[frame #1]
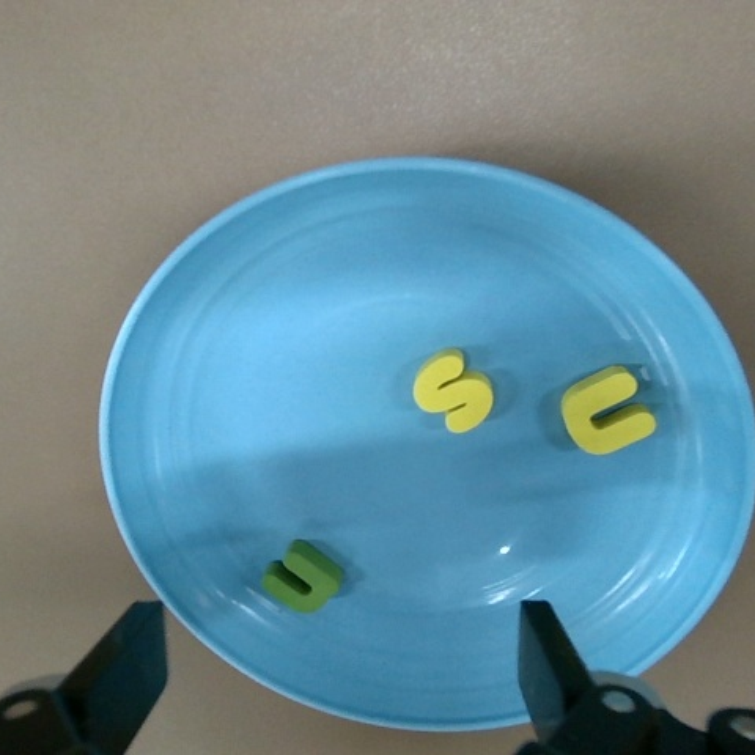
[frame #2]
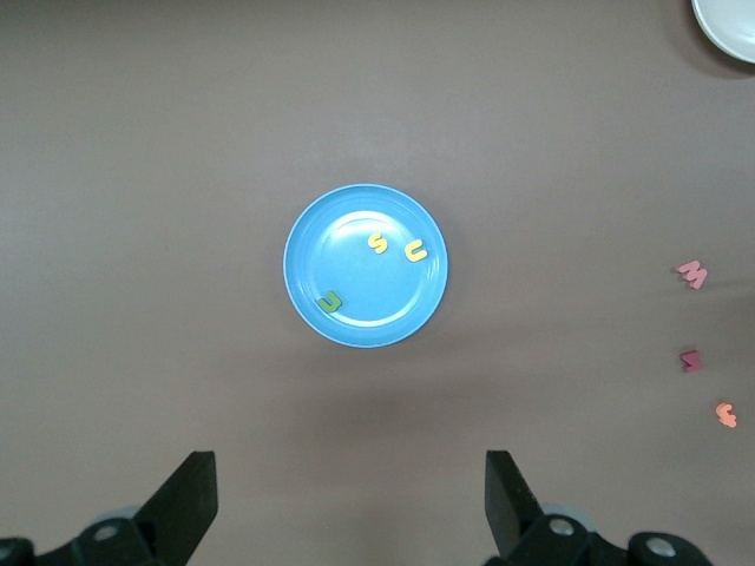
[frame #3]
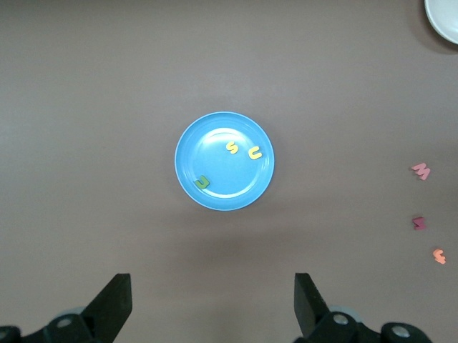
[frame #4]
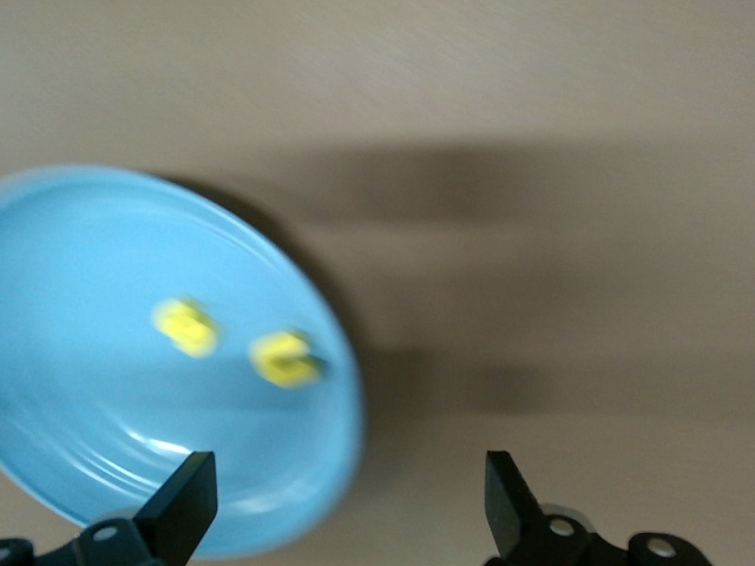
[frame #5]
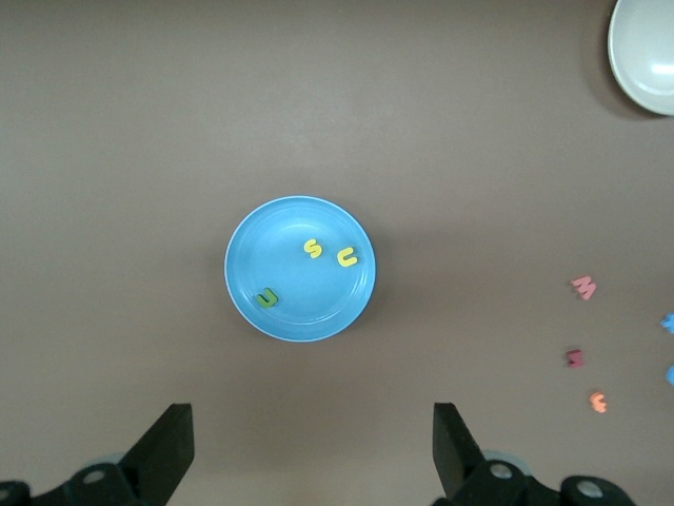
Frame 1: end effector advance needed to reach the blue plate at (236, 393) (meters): 0.041
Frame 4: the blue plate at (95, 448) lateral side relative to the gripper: left
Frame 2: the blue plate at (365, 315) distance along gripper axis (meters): 0.411
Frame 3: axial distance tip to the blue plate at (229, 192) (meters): 0.412
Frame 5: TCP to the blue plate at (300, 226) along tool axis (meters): 0.390
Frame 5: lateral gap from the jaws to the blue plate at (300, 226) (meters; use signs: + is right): -0.043
